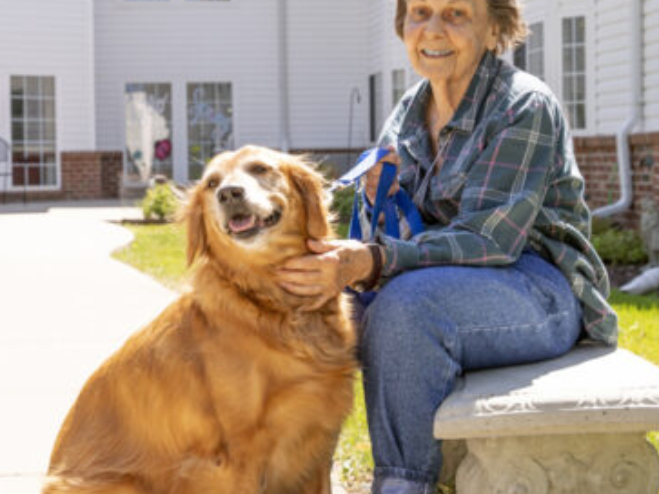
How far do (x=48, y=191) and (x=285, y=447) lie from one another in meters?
20.9

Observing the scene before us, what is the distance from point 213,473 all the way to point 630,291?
23.0 feet

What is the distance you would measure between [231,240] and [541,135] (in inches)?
37.8

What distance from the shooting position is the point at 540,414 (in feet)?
9.85

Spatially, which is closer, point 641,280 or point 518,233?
point 518,233

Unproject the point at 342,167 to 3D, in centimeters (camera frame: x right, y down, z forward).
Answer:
(27, -165, 2532)

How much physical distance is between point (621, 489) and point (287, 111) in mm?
22351

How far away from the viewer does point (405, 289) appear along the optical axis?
3.29m

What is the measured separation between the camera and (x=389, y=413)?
328 cm

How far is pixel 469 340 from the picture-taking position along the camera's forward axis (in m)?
3.34

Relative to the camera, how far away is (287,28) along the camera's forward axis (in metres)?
25.1

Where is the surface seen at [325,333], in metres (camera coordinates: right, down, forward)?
(-0.01, 0.23, 3.26)

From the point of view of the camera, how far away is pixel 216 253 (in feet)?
10.6

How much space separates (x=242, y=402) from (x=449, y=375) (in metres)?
0.57

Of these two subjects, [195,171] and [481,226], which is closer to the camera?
[481,226]

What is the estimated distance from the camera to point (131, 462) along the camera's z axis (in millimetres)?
3277

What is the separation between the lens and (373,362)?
3307 mm

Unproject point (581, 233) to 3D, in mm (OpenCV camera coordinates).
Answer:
(754, -41, 3618)

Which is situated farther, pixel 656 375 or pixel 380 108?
pixel 380 108

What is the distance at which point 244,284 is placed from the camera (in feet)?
10.5

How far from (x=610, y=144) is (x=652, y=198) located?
1.32 meters

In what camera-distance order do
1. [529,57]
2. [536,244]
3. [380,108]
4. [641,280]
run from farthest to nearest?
1. [380,108]
2. [529,57]
3. [641,280]
4. [536,244]

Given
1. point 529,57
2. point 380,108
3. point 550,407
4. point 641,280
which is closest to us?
point 550,407
